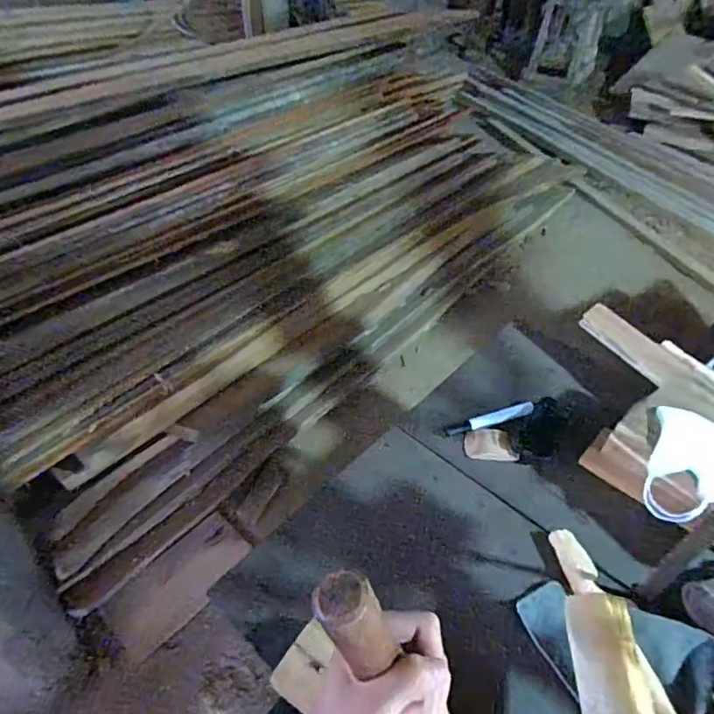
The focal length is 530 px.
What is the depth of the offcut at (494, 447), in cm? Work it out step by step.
Edges: (463, 452), (518, 455)
Physical size parallel to the image plane ≈ 7.4 cm
Apparent size = √((518 − 463)² + (455 − 452)²) = 55 px
Depth = focal length × physical size ÷ apparent size = 530 × 7.4 ÷ 55 = 71.3 cm
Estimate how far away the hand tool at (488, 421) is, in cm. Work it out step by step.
Edges: (444, 434), (534, 406)
Physical size parallel to the image plane ≈ 13.1 cm
Apparent size = √((534 − 444)² + (434 − 406)²) = 94 px
Depth = focal length × physical size ÷ apparent size = 530 × 13.1 ÷ 94 = 73.9 cm
